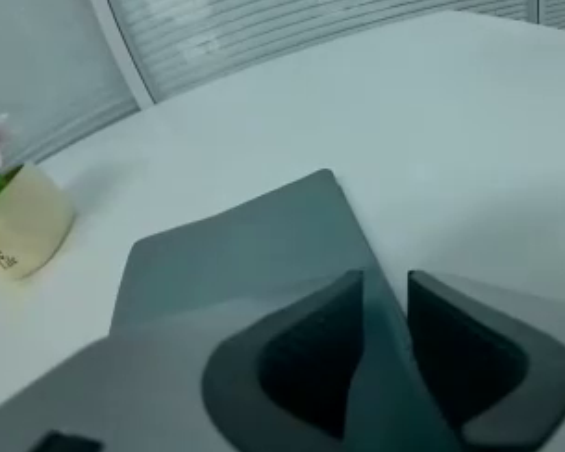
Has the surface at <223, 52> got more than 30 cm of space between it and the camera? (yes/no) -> Yes
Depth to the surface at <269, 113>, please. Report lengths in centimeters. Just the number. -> 28.7
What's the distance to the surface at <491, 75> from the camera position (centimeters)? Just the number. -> 18.6
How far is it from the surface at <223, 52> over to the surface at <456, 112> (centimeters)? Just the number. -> 46.2
